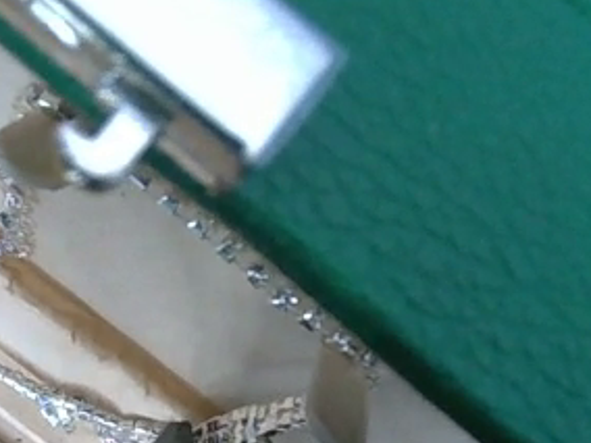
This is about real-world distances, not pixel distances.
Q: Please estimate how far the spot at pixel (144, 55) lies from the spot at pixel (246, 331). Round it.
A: 0.07 meters
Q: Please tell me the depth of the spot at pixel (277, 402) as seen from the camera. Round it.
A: 0.13 meters
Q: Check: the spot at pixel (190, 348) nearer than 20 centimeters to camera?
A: Yes
